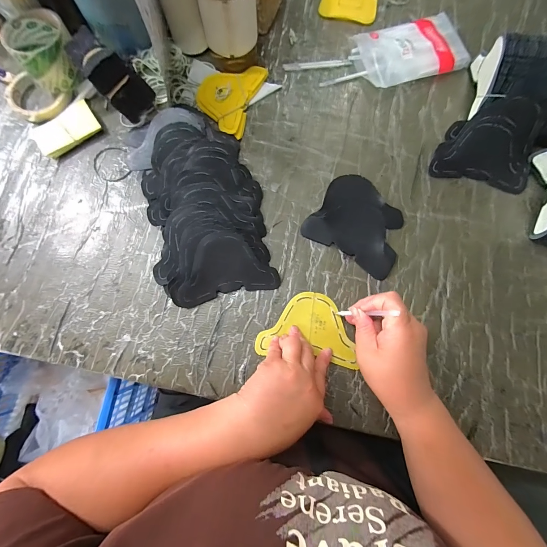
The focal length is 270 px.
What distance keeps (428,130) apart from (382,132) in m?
0.073

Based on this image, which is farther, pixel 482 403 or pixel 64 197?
pixel 64 197

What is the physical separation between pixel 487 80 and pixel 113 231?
0.576 meters

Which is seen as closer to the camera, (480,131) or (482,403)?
(482,403)

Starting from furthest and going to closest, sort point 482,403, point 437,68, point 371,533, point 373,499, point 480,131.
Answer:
point 437,68, point 480,131, point 482,403, point 373,499, point 371,533

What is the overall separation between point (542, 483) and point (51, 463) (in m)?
0.923

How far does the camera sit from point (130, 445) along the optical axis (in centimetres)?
26.0

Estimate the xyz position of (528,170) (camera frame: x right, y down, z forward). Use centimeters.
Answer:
(37.0, -15.0, 40.1)

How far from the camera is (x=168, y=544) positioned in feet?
0.571

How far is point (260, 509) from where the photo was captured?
20.2 centimetres

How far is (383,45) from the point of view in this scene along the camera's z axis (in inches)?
17.01

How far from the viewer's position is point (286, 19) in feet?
1.547

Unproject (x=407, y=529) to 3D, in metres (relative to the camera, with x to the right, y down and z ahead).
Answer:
(0.101, 0.193, 0.209)

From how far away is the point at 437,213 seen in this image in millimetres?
396

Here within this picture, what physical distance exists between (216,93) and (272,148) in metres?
0.126

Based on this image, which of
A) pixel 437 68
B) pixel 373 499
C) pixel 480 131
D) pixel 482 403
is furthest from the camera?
pixel 437 68

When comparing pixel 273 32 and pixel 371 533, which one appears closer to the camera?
pixel 371 533

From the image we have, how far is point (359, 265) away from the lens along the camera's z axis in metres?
0.382

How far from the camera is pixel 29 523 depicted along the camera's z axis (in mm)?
205

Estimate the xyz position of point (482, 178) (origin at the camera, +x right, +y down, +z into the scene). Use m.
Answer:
(0.309, -0.140, 0.407)

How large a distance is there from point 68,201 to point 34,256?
0.093 metres

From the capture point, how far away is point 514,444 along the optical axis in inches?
12.93

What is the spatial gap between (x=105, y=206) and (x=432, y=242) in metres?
0.481
